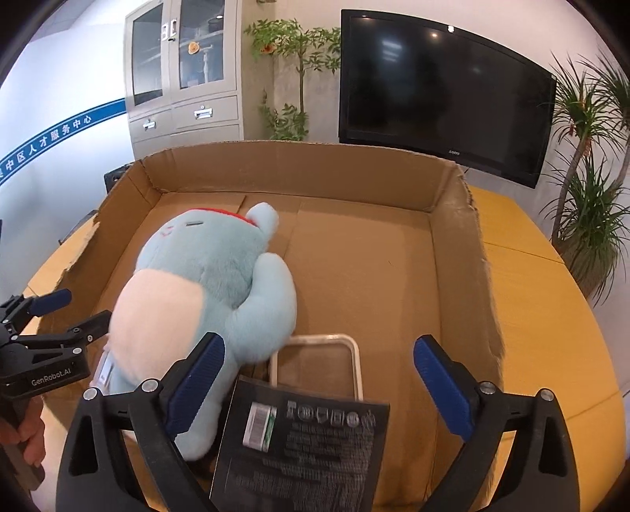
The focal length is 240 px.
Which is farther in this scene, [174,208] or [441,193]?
[174,208]

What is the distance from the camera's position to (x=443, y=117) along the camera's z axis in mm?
844

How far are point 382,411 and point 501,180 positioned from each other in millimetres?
1517

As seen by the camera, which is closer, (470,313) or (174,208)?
(470,313)

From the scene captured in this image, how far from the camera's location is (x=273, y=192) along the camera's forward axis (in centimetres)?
32.1

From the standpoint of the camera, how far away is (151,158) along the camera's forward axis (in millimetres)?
289

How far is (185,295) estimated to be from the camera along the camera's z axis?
0.15 meters

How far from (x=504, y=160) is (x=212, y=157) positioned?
1.31 m

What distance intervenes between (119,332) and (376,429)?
0.618 ft

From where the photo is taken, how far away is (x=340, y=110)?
941mm

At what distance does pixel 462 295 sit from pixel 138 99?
1.65 m

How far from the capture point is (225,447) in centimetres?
11.8

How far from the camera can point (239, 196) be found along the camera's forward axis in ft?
1.07

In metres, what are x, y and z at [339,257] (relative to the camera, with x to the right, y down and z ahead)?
(0.027, -0.011, 0.266)

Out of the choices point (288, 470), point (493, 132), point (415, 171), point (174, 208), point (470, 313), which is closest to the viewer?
point (288, 470)

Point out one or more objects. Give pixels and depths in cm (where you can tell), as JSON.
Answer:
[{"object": "yellow wooden table", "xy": [551, 315]}, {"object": "plush toy", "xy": [205, 276], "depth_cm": 16.2}, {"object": "black package", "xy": [307, 445], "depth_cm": 12.1}, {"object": "black TV", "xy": [445, 91], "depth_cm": 75.2}, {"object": "clear white-rimmed container", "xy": [315, 362]}]

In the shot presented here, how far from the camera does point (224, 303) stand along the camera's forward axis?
0.531 ft

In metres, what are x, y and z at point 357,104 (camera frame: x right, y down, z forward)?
(0.192, -0.733, 0.905)
